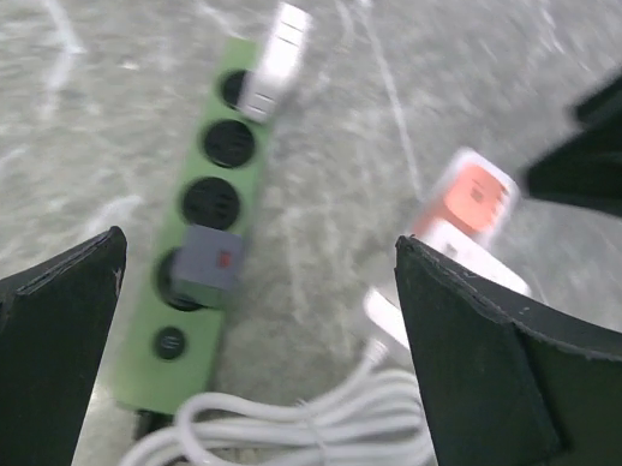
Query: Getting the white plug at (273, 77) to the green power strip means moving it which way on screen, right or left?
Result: Left.
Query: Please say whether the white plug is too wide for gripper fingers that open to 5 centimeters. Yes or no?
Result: No.
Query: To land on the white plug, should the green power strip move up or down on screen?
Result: Up.
